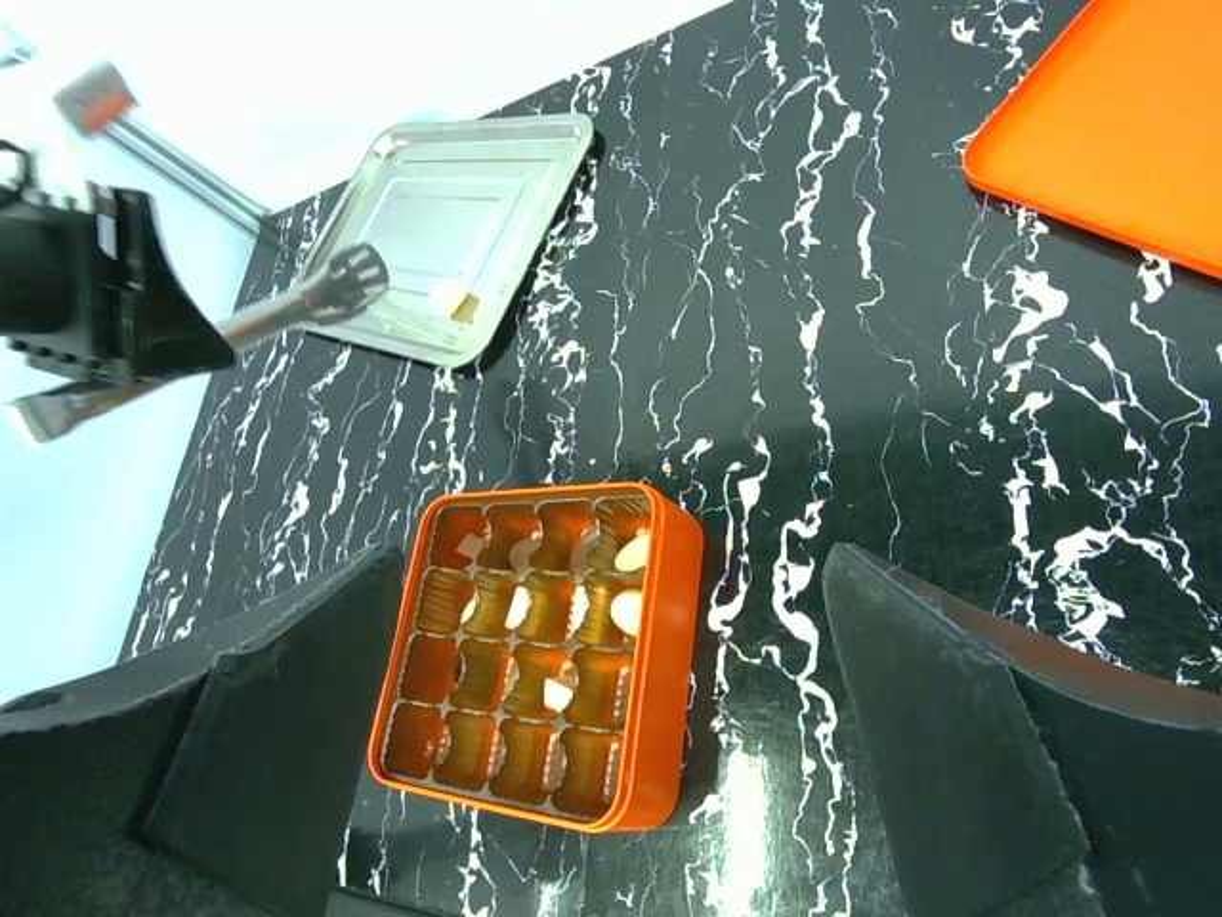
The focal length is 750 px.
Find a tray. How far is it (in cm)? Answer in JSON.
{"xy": [455, 201], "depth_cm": 73.4}
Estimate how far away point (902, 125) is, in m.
0.491
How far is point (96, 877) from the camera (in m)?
0.066
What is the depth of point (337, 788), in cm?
11.6
